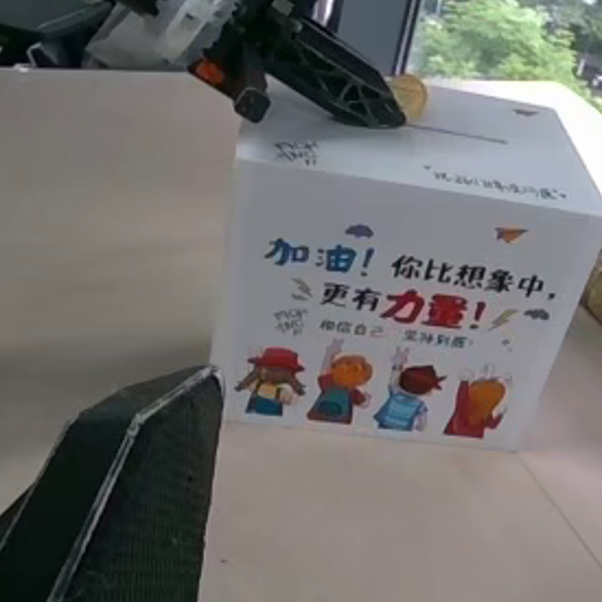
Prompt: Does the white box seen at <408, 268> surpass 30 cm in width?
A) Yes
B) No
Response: B) No

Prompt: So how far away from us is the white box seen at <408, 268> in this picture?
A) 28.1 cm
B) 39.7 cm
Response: B) 39.7 cm

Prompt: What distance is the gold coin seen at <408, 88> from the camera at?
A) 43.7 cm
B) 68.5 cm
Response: A) 43.7 cm

